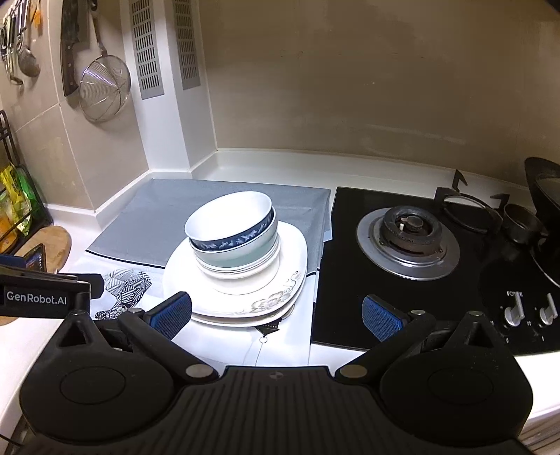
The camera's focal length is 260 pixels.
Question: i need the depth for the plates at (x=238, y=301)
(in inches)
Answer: 13.3

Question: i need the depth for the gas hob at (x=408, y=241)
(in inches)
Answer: 16.0

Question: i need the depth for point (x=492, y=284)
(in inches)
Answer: 12.8

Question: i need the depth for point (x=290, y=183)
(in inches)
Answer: 26.1

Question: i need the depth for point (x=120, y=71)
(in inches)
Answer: 17.3

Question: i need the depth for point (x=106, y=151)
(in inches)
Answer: 20.3

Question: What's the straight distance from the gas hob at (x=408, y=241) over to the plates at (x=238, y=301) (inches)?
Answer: 11.7

